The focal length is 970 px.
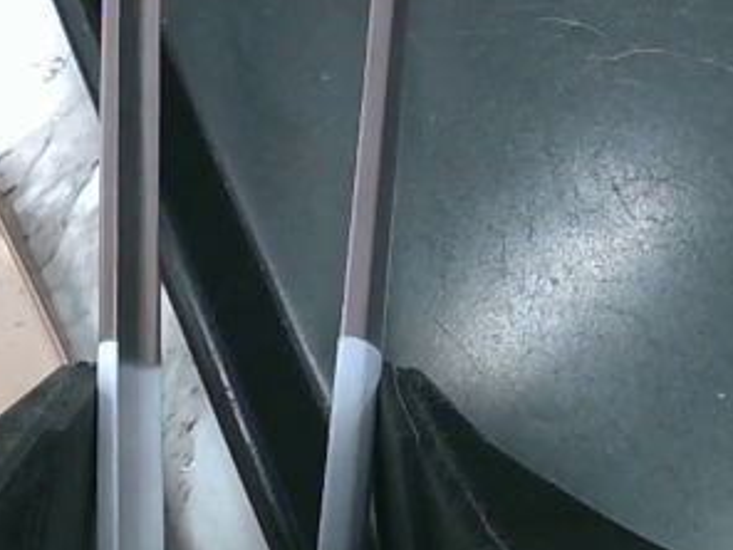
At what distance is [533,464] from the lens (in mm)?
186

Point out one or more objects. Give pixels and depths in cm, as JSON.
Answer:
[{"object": "black tray", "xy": [674, 157], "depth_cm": 19.4}]

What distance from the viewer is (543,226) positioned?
7.64 inches

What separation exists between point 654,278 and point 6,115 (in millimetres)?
140

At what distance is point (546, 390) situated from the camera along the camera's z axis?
188 millimetres

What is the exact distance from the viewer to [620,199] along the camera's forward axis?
0.19 meters

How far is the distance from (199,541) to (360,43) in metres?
0.11

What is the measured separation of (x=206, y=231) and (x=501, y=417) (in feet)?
0.22

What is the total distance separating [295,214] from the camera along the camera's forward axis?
0.20m

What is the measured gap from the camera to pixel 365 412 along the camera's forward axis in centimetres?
13.0

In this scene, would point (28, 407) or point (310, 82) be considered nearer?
point (28, 407)

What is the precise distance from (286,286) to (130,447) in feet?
0.24

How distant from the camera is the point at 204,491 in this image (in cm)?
19.2

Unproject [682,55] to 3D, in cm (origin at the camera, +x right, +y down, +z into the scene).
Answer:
(6.2, -4.3, 19.7)

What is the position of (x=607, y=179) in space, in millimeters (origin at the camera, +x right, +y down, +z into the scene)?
(47, -19, 195)

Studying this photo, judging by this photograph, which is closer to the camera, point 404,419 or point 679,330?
point 404,419

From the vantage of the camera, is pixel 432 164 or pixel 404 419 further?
pixel 432 164

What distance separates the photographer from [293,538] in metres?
0.17
